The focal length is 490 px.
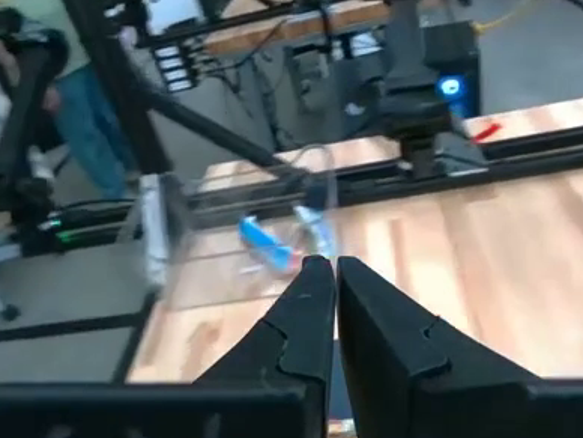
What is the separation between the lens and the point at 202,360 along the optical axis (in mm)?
542

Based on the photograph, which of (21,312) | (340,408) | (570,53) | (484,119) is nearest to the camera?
(340,408)

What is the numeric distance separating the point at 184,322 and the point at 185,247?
143 mm

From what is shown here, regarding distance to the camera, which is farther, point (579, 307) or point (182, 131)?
point (182, 131)

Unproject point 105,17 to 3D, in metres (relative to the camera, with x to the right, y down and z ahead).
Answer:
(-0.216, -0.234, 0.560)

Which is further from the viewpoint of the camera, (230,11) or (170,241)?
(230,11)

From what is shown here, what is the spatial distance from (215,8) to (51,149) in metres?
2.128

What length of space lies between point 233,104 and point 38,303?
1187mm

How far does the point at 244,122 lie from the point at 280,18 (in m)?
0.430

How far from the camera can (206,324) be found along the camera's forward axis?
1.909 feet

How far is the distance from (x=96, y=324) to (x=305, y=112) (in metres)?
1.524

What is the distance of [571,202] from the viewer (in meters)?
0.591

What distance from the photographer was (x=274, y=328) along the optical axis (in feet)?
0.237

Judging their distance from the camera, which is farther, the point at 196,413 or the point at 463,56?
the point at 463,56

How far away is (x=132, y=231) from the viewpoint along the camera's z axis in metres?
0.638

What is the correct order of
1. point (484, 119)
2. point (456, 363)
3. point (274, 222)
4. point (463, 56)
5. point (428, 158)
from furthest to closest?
point (463, 56) > point (484, 119) > point (274, 222) > point (428, 158) > point (456, 363)

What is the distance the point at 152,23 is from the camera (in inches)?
67.87

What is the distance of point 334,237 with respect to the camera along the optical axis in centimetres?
59.9

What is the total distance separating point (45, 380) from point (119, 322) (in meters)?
0.302

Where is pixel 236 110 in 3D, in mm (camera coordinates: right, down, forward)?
(-210, -416, 1867)

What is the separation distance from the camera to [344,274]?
3.75 inches

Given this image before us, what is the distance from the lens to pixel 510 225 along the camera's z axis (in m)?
0.587

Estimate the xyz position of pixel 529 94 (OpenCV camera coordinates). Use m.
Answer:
(1.245, -0.653, 2.510)
